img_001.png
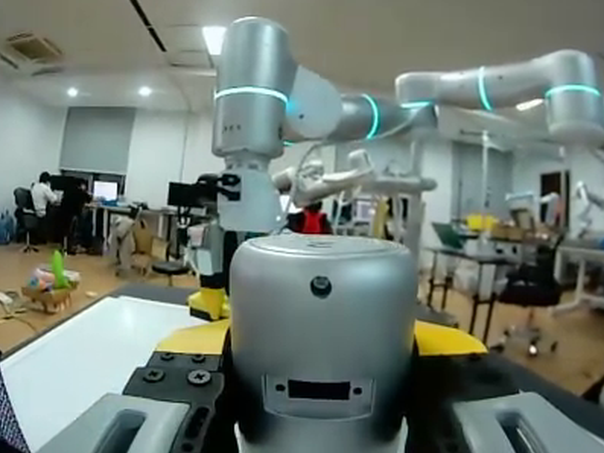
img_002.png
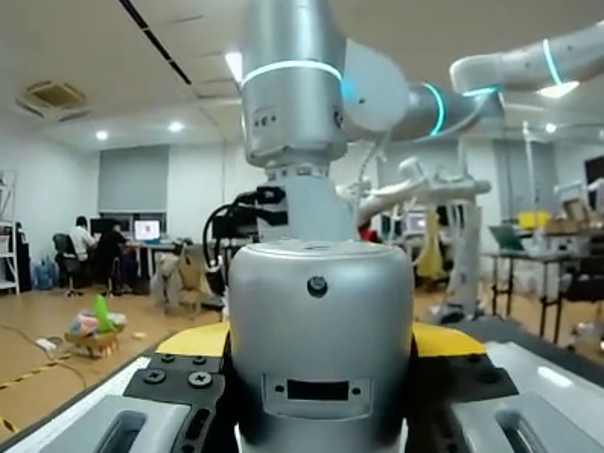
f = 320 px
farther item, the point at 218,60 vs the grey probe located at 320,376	the point at 218,60
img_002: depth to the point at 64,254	3.80 metres
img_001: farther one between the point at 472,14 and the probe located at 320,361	the point at 472,14
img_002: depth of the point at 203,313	3.40 metres
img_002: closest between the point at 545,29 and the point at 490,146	the point at 545,29
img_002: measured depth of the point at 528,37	2.08 metres
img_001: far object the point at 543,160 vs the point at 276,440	the point at 543,160
